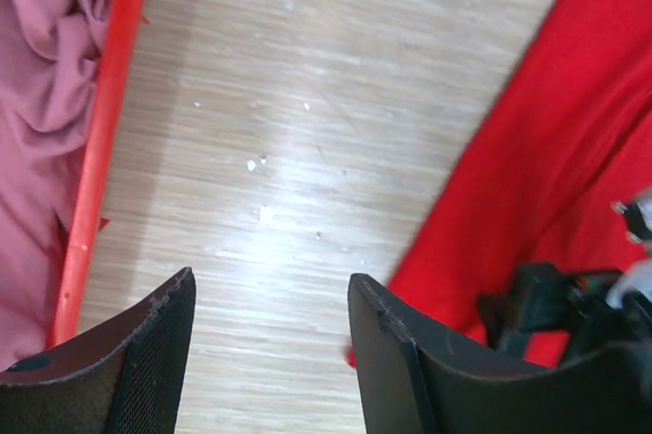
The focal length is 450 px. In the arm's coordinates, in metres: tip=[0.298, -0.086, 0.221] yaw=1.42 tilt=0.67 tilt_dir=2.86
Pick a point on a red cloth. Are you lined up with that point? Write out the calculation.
Red cloth: pixel (561, 148)
Going straight down, the gripper lands at: (249, 192)
Gap right in the picture ~ 0.254 m
Gap up in the picture ~ 0.035 m
Picture right, in the arm's axes = (cos(yaw), sin(yaw)) = (cos(1.42), sin(1.42)) = (0.150, 0.989)
Picture up, in the arm's axes = (-sin(yaw), cos(yaw)) = (-0.989, 0.150)
Move = gap right * picture right + gap up * picture up = 0.254 * (0.150, 0.989) + 0.035 * (-0.989, 0.150) = (0.003, 0.256) m
Target = tip + move = (0.298, -0.086) + (0.003, 0.256) = (0.301, 0.170) m
Length of the move = sqrt(0.003**2 + 0.256**2) = 0.256 m
Lined up (within 0.02 m)? 0.256 >= 0.02, so no
